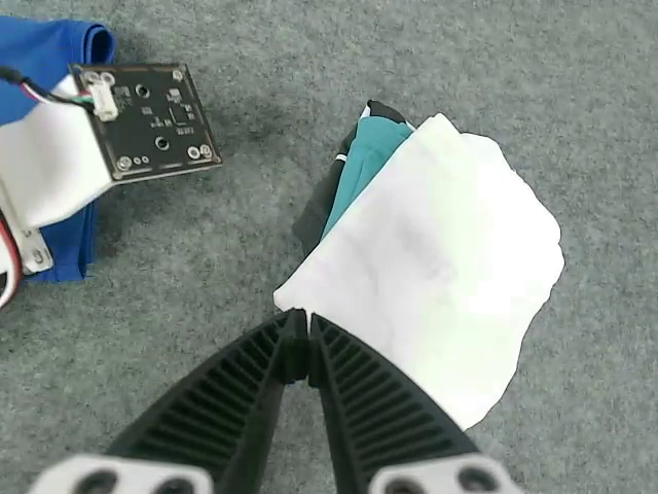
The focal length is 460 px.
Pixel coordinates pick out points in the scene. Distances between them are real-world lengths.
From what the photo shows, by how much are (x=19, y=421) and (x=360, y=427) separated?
264 mm

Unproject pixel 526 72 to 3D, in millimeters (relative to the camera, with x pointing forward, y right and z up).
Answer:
(415, 167, 156)

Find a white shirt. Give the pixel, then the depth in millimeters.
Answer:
(432,257), 299 millimeters

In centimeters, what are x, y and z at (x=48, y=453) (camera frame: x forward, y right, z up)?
(26.6, -16.7, -11.8)

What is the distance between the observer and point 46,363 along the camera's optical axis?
0.893ft

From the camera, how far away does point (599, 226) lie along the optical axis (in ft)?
1.374

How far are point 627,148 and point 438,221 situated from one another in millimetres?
264

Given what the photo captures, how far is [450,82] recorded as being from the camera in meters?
0.388

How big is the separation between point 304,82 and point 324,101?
19 millimetres

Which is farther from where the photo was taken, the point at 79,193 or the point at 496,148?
the point at 496,148

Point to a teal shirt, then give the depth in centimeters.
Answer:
(355, 165), 31.6 centimeters

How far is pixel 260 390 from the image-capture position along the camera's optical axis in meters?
0.100

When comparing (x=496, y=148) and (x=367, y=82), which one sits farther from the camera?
(x=367, y=82)

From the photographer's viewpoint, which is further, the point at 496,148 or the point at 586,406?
the point at 586,406

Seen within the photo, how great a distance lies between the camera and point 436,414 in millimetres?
92

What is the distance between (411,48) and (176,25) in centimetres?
18.2

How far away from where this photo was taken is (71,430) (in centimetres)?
27.1

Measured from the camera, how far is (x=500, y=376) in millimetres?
288

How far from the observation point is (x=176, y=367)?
293 mm
